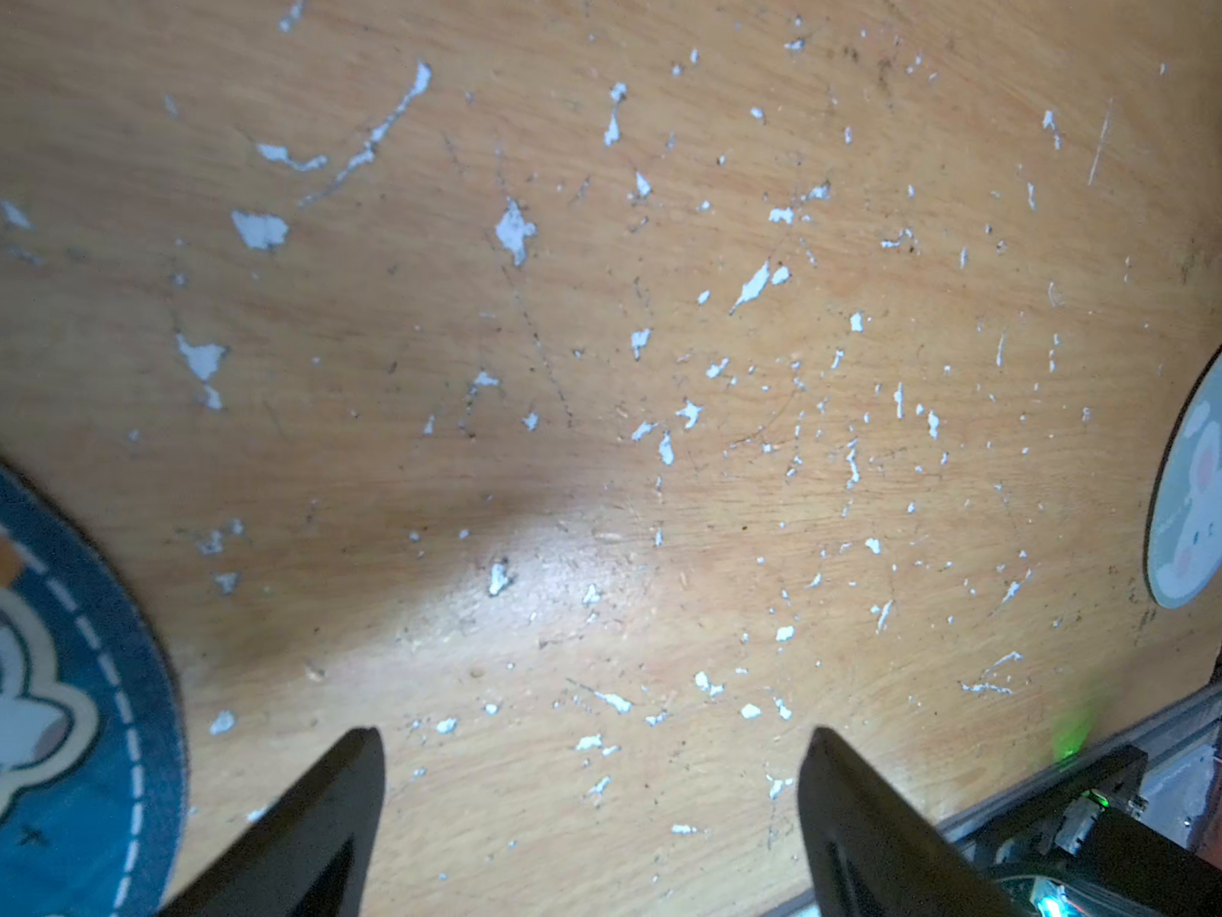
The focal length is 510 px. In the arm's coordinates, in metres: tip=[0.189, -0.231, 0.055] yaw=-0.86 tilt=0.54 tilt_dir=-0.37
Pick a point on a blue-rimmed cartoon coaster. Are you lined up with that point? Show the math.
Blue-rimmed cartoon coaster: pixel (9, 750)
Where the gripper would land: (488, 630)
Error right in the picture ≈ -0.092 m
Error up in the picture ≈ 0.001 m
Picture right, in the arm's axes = (cos(yaw), sin(yaw)) = (cos(-0.86), sin(-0.86)) = (0.652, -0.758)
Picture up, in the arm's axes = (-sin(yaw), cos(yaw)) = (0.758, 0.652)
Move = error right × picture right + error up × picture up = -0.092 × (0.652, -0.758) + 0.001 × (0.758, 0.652) = (-0.059, 0.070) m
Target = tip + move = (0.189, -0.231) + (-0.059, 0.070) = (0.130, -0.161) m
Distance to move = √((-0.059)² + 0.070²) = 0.092 m
Lined up (within 0.02 m)? 0.092 ≥ 0.02, so no
